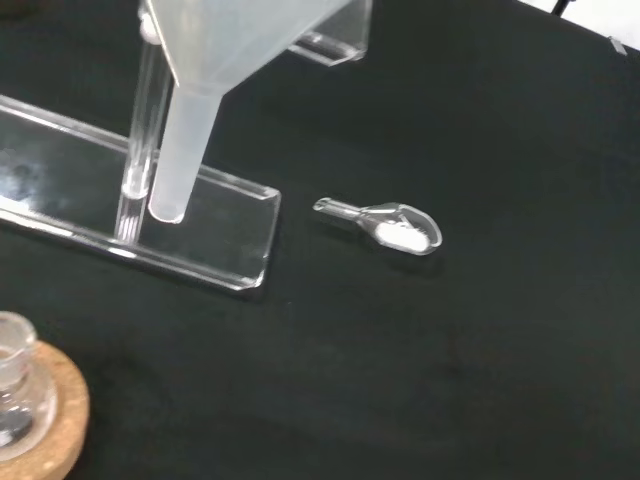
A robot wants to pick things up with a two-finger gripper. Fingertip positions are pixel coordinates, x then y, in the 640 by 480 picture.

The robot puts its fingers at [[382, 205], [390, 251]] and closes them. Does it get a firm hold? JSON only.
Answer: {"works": true}

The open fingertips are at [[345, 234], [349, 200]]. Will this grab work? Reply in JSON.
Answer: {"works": true}

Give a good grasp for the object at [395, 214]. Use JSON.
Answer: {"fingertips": [[354, 237], [356, 200]]}

